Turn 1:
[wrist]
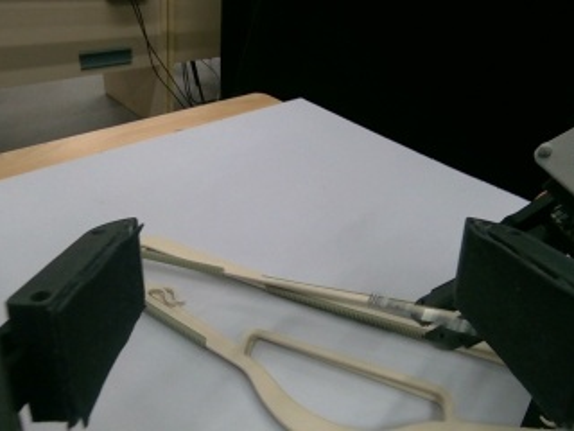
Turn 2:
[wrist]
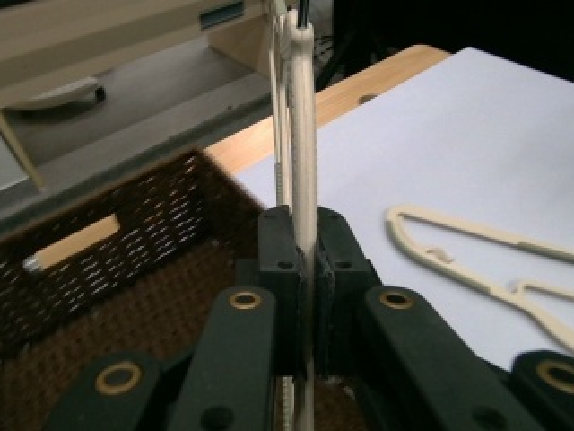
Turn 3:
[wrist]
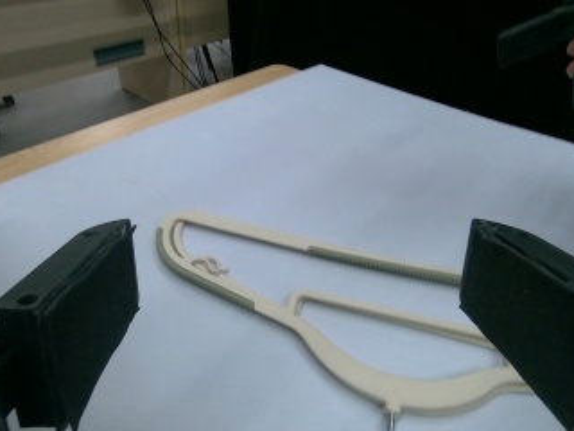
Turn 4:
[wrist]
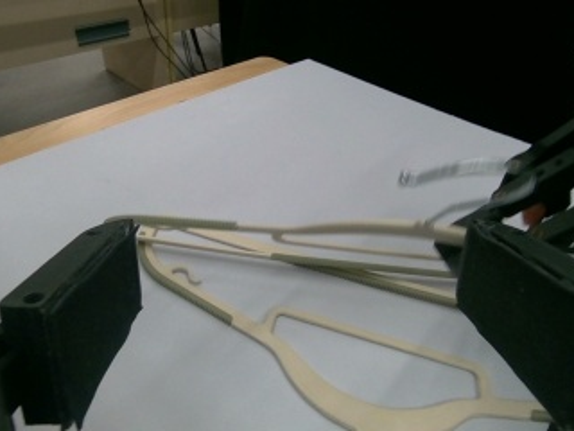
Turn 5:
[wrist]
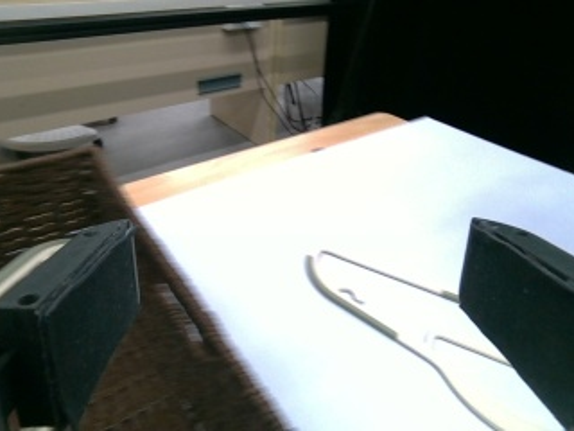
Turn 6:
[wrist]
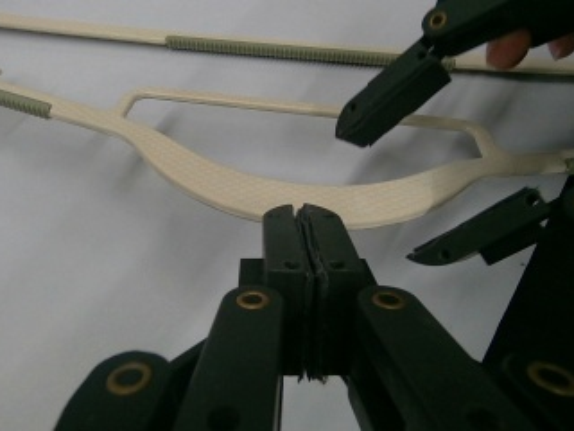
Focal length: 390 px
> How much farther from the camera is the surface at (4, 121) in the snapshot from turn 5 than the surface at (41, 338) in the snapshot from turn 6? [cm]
103.2
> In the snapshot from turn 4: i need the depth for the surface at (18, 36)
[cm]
118.0
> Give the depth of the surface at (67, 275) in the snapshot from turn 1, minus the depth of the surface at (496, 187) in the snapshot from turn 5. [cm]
-49.6
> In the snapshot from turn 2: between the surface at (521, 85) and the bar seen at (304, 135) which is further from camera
surface at (521, 85)
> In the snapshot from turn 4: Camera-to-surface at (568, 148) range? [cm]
23.7
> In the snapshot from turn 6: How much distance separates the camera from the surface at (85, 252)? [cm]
16.1
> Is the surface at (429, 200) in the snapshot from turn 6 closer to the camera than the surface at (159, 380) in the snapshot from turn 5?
yes
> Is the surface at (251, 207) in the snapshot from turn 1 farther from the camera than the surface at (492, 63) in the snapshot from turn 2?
no
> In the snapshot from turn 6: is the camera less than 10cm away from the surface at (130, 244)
no
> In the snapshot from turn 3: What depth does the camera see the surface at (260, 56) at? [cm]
149.0
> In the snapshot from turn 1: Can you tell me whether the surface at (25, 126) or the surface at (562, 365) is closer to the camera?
surface at (562, 365)
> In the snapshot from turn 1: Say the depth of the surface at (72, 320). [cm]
6.3
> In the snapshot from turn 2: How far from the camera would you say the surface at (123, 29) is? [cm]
127.2
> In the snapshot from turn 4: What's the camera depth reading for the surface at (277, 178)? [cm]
41.9
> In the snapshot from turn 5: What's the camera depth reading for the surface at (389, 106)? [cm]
156.7
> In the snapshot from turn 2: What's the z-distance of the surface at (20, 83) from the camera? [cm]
114.7
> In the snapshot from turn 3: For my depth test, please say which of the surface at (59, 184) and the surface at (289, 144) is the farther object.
surface at (289, 144)
